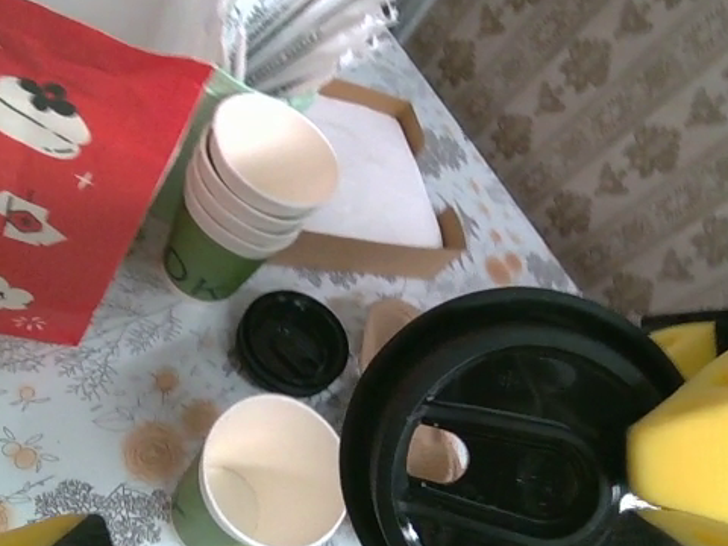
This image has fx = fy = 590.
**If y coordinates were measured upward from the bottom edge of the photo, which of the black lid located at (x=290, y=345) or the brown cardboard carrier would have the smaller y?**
the black lid

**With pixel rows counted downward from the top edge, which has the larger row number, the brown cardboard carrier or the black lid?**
the black lid

